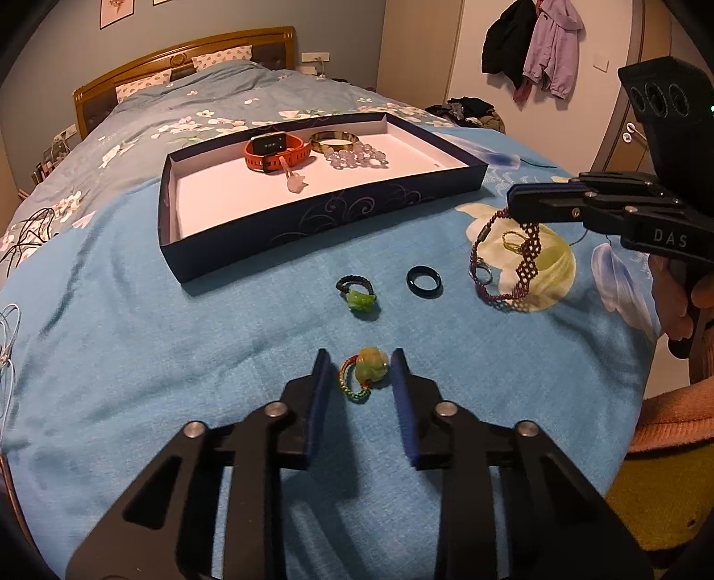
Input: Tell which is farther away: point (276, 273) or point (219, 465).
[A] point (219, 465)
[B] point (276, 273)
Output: B
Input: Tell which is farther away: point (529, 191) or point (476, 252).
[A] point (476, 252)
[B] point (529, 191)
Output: A
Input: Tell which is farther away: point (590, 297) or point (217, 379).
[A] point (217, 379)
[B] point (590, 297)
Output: B
